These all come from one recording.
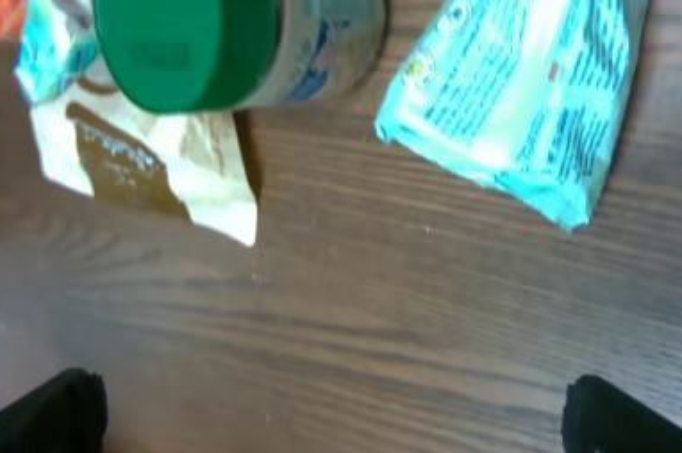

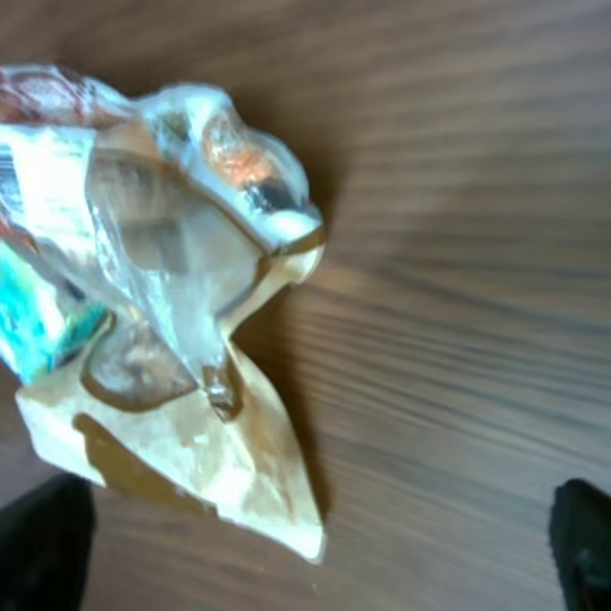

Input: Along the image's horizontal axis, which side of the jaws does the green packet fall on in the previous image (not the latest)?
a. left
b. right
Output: b.
